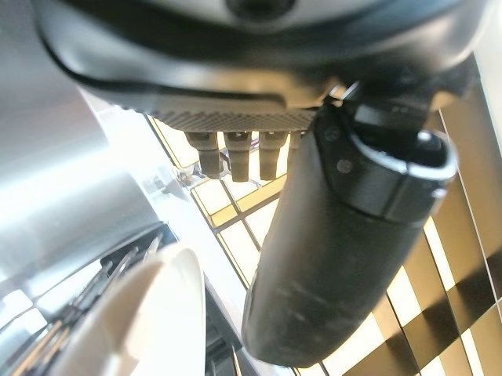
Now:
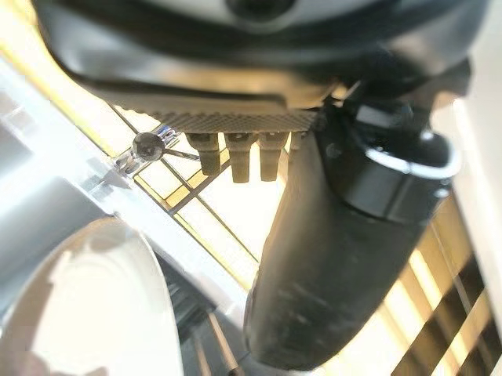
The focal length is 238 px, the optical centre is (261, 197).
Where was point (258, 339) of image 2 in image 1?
on the gripper
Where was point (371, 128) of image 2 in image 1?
on the gripper
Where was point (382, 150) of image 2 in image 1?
on the gripper
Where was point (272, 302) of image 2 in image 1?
on the gripper
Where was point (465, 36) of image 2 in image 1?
on the gripper
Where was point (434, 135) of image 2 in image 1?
on the gripper
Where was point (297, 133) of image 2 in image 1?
on the gripper
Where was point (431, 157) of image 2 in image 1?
on the gripper
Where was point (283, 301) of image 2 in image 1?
on the gripper
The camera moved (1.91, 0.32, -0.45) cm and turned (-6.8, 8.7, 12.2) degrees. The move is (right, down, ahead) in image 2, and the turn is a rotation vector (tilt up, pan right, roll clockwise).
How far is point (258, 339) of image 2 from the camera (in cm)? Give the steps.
In image 1: it moves with the camera, so can't triangulate
Depth ≈ 8.7 cm
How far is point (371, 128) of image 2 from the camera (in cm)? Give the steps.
In image 1: it moves with the camera, so can't triangulate
Depth ≈ 5.1 cm
